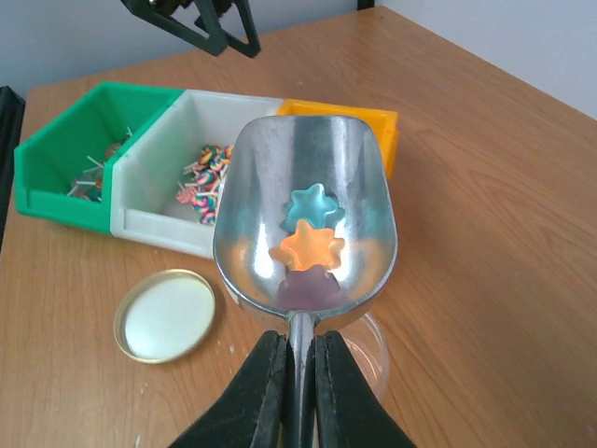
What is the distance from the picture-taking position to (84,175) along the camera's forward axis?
429 mm

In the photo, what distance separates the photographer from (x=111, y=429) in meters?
0.260

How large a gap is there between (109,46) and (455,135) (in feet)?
2.057

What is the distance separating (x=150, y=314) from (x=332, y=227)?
253mm

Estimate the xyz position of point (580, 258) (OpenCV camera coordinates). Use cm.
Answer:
(25.4, 3.1, 32.6)

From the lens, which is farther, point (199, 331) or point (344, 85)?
point (344, 85)

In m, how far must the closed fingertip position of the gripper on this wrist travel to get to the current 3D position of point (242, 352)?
0.213

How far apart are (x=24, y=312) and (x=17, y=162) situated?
0.152m

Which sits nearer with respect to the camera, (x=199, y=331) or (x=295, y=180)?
(x=295, y=180)

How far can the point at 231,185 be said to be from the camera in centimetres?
12.6

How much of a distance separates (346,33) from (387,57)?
128 millimetres

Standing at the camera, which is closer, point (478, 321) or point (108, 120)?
point (478, 321)

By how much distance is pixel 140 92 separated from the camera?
0.429 m

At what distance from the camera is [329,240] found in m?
0.118

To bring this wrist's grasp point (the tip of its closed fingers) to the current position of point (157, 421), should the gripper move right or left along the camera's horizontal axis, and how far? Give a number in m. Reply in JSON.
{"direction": "left", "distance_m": 0.103}

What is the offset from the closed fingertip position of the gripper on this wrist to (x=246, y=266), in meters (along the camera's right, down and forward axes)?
(-0.017, -0.021, 0.016)

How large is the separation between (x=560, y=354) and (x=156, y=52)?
30.50 inches

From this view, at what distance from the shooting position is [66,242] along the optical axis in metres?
0.384

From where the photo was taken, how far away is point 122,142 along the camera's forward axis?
0.474 metres

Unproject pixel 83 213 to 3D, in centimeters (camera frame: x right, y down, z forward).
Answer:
(-20.9, -1.0, 35.2)

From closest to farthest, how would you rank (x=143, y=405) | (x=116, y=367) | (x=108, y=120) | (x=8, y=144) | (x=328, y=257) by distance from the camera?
(x=328, y=257) < (x=143, y=405) < (x=116, y=367) < (x=108, y=120) < (x=8, y=144)

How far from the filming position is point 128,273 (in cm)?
35.1

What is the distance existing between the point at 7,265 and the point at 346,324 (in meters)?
0.407

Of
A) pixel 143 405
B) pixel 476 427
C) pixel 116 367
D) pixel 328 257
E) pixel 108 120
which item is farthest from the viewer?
pixel 108 120

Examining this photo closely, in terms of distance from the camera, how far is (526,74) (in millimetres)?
524

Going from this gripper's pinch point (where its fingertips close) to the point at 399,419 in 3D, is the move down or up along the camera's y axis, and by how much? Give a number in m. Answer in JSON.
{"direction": "down", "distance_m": 0.102}

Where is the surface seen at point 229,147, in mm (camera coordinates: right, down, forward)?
(-81, -88, 426)
